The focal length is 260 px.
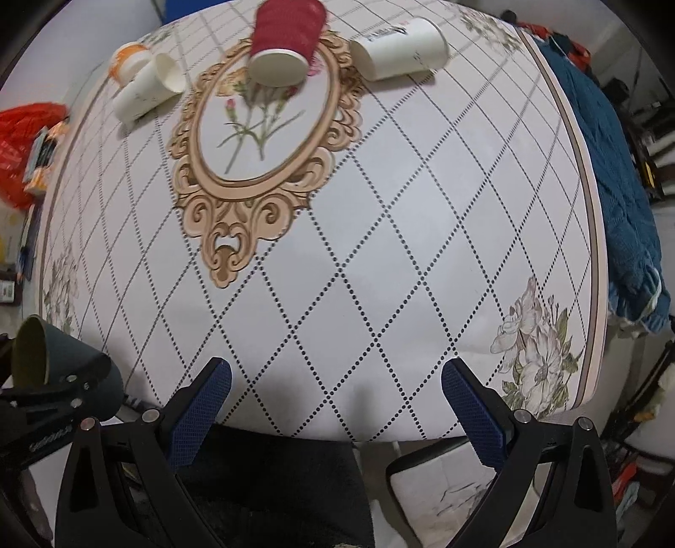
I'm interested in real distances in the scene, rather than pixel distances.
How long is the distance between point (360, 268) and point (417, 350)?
0.277 ft

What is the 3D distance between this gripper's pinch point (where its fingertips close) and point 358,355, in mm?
85

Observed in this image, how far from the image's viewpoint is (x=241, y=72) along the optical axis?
0.22 m

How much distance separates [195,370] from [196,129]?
10.15 inches

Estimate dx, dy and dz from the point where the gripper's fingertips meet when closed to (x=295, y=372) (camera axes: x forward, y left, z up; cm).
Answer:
(8.2, 3.4, -3.7)

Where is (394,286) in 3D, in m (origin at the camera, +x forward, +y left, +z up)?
(0.211, -0.049, 0.000)

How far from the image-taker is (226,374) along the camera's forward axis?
0.355 ft

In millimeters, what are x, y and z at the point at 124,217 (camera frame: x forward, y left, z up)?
(223, 245, 80)

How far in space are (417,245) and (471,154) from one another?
0.12 metres

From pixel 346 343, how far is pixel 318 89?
257 millimetres

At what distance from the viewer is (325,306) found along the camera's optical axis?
21.2 cm

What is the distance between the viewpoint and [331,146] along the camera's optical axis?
0.22 m

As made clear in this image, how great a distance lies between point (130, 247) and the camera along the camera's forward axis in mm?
221

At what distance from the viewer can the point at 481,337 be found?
20.7 cm

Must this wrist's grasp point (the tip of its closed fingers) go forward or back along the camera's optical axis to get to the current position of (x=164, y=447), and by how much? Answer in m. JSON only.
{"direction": "back", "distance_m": 0.073}

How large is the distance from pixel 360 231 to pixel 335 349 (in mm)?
100

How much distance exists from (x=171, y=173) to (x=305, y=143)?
0.15 m

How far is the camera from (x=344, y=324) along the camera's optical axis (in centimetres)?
21.1

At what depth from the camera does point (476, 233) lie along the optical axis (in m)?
0.21

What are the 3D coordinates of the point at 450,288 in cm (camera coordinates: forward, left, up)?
(20.9, -10.0, -0.2)

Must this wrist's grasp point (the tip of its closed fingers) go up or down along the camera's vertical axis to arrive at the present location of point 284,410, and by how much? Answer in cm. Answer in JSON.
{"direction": "down", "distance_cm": 7.3}

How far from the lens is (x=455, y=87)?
0.706 feet
